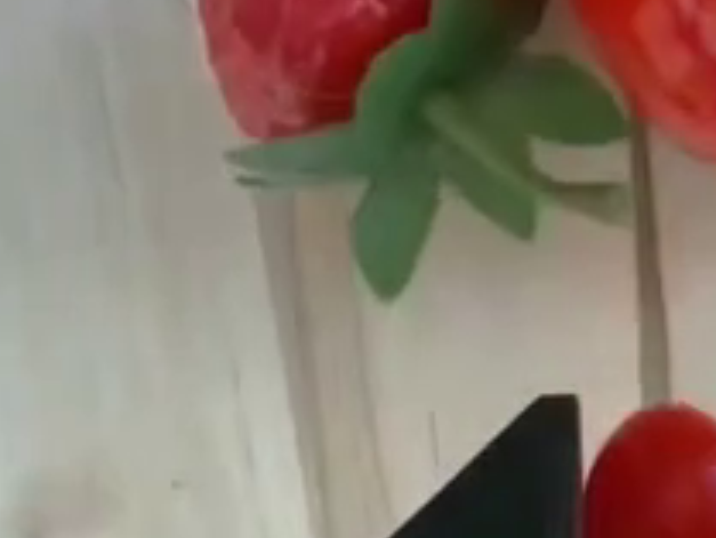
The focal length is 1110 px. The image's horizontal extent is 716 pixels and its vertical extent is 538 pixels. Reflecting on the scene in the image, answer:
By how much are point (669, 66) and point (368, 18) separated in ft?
0.09

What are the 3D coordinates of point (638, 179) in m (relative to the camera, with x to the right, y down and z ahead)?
(0.034, -0.011, 0.130)

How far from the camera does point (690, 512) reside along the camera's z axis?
93 millimetres

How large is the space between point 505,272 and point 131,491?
0.187ft

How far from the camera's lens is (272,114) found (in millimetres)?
113

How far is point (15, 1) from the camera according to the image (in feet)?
0.43

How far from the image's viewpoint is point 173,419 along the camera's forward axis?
0.15 metres

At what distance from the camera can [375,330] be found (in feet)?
0.47

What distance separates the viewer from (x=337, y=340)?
0.471ft

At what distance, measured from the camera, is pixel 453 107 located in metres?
0.12

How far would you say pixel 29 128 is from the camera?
0.14 metres

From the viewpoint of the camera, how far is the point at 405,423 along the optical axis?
0.15 meters

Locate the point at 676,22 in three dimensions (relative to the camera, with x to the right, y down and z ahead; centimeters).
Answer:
(2.9, -2.3, 9.8)

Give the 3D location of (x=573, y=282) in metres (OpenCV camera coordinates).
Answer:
(0.027, 0.002, 0.135)
